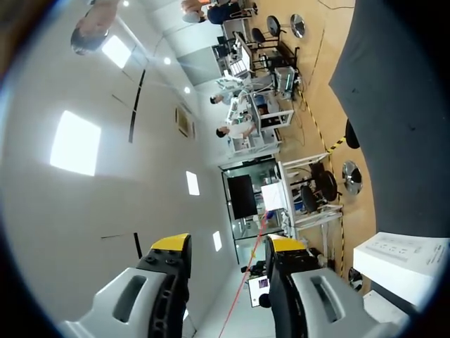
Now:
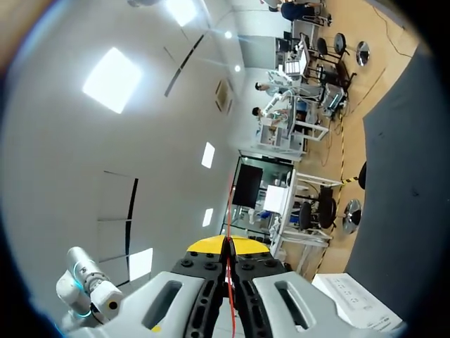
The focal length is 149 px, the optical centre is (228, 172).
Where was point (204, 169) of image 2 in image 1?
[194, 198]
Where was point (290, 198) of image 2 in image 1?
[287, 189]
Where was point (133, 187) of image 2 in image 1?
[135, 242]
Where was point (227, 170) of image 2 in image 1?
[216, 189]
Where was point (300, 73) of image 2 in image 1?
[247, 70]
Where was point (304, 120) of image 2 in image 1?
[267, 112]
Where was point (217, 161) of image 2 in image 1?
[203, 185]
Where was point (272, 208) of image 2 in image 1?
[274, 205]
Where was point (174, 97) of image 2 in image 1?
[139, 140]
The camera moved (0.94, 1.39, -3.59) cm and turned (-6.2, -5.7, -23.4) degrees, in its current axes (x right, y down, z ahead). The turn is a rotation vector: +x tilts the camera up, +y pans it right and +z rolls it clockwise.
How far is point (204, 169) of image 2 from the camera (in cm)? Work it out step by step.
Match in image 1: (194, 198)
Lens distortion: small
Corrected for the turn = (194, 198) rotated by (6.2, 5.7, 23.4) degrees = (205, 170)
Shift in x = 205 - 204 = 1 px, too small to triangulate
Depth by eye ~ 375.7 cm
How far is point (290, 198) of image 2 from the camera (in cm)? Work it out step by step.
Match in image 1: (287, 189)
Lens distortion: too large to triangulate
Depth by eye ~ 163.8 cm
